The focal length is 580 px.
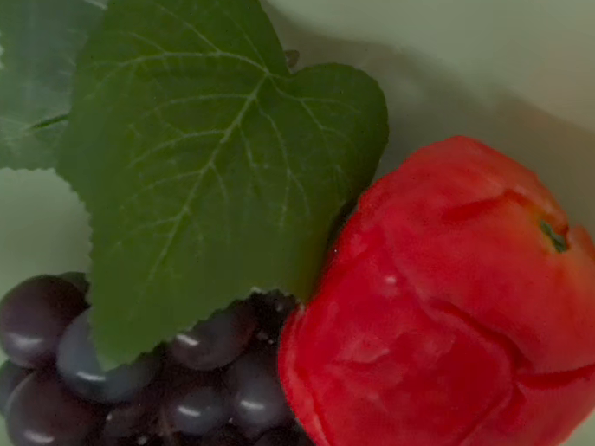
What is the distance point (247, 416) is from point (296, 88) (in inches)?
2.69

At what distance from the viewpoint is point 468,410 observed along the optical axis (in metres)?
0.097

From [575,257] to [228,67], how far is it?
77mm

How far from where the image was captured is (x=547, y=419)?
98mm

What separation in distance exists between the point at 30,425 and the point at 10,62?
7.0cm

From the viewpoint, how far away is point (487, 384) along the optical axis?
0.096 metres

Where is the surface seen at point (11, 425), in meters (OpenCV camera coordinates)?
(-0.054, 0.038, 0.133)

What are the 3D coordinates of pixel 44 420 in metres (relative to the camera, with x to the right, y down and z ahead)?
(-0.048, 0.038, 0.132)

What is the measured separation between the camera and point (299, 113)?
127 mm

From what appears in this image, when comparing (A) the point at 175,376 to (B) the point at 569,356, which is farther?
(A) the point at 175,376

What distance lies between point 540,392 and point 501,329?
1.4cm

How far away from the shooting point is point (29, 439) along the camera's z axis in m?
0.132

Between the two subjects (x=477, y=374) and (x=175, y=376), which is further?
(x=175, y=376)

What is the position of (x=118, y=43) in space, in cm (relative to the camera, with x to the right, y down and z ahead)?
(-3.2, -3.2, 12.5)

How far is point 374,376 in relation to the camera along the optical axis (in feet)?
0.338

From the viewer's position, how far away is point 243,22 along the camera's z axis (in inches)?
5.08

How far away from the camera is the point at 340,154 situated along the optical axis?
4.96 inches

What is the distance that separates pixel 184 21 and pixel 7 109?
49 millimetres

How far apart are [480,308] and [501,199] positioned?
20 millimetres

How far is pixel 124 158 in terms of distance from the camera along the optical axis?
0.383 ft
